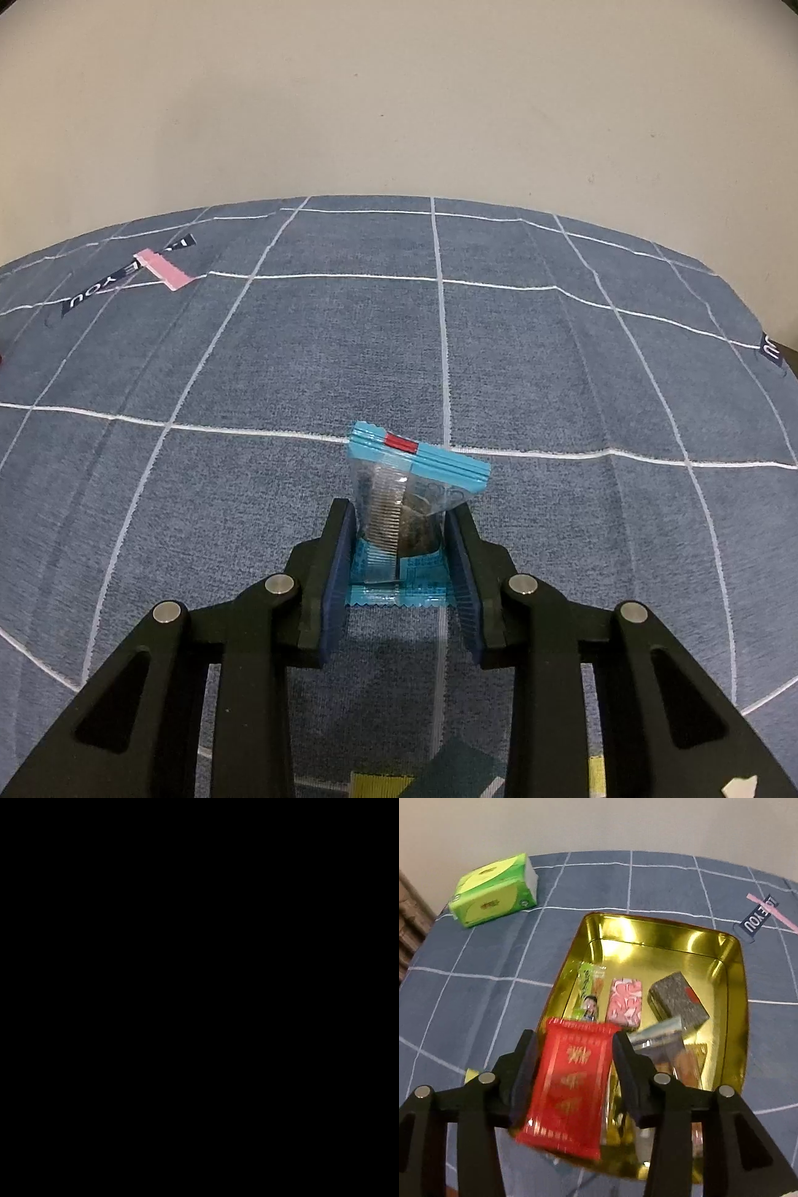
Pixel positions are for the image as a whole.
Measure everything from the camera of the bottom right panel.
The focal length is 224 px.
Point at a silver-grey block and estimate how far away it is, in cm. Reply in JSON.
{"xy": [678, 1003], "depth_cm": 18.9}
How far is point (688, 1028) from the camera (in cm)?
17.5
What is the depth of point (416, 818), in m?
0.36
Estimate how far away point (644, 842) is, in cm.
35.7
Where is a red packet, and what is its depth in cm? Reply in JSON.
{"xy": [572, 1083], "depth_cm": 14.7}
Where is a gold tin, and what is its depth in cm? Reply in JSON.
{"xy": [732, 957], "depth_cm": 19.8}
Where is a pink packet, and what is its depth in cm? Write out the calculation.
Pixel: (625, 1003)
Endpoints: (608, 1000), (641, 1005)
Span in the image = √((641 - 608)² + (1005 - 1000)²) = 33 px
True span ≈ 3.1 cm
Depth = focal length × true span / span in the image = 224 × 3.1 / 33 = 21.0 cm
